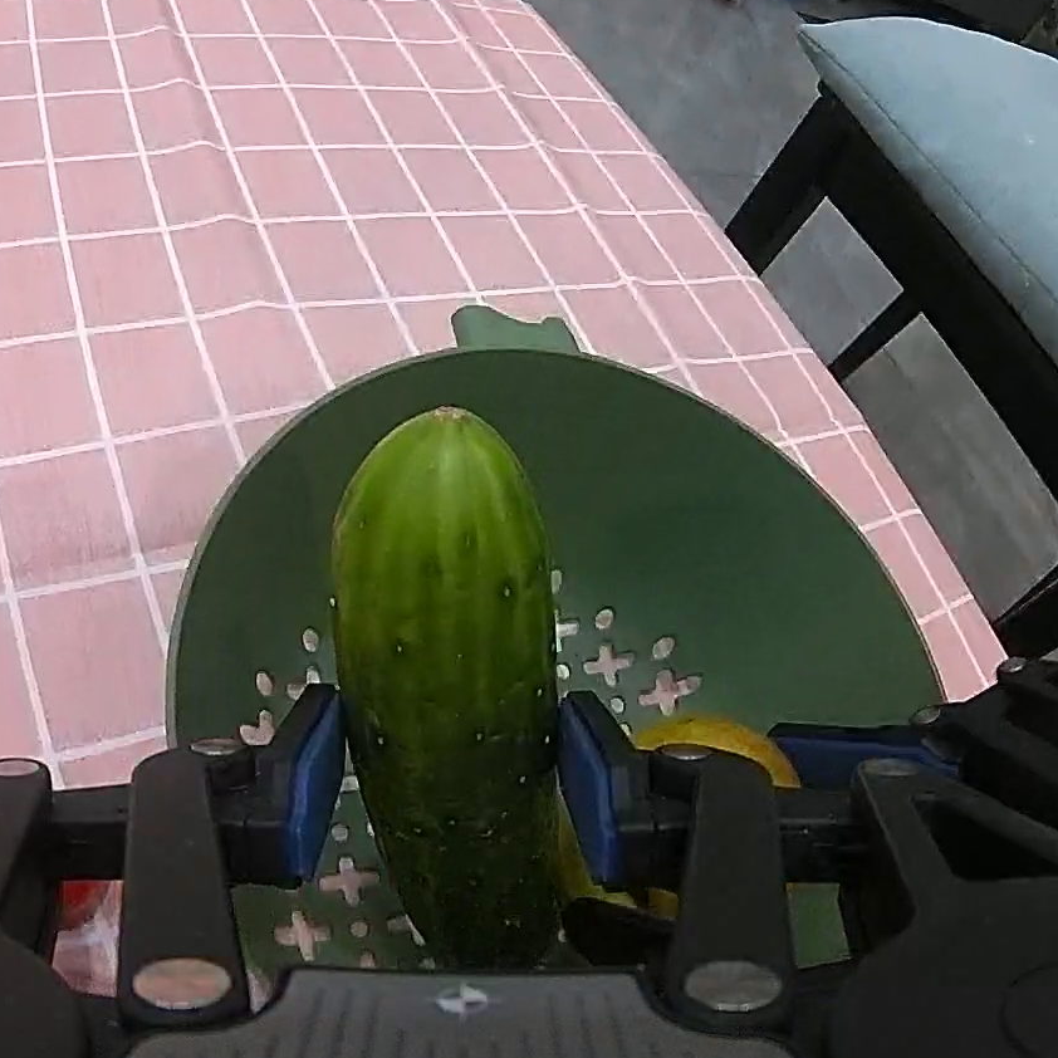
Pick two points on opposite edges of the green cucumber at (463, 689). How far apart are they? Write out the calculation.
Real size ≈ 3.2 cm
Opposite edges: (343, 695), (557, 685)
Size in pixels = sqrt((557 - 343)^2 + (695 - 685)^2) = 214 px
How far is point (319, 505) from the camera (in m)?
0.212
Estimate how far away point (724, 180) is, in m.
1.368
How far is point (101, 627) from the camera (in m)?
0.242
